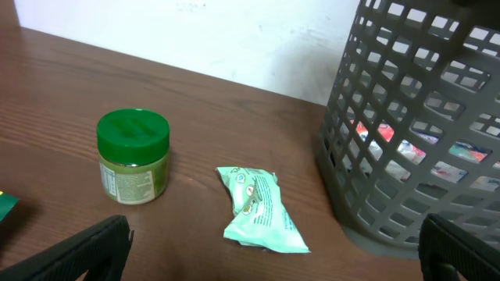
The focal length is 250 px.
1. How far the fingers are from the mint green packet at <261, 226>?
It measures 153 millimetres.
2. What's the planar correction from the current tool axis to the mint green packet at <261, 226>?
You'd move 9 millimetres right and 107 millimetres down.
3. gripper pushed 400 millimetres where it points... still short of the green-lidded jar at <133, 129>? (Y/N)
N
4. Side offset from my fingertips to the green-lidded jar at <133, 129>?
My estimate is 114 millimetres left.
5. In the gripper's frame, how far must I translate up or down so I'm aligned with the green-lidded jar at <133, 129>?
Shift 24 millimetres down.
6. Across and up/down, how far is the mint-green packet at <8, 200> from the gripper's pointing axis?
Go 191 millimetres left and 56 millimetres down.
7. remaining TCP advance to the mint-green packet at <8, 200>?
That'd be 85 millimetres.
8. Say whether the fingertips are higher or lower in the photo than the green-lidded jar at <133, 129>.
The fingertips are lower in the photo.
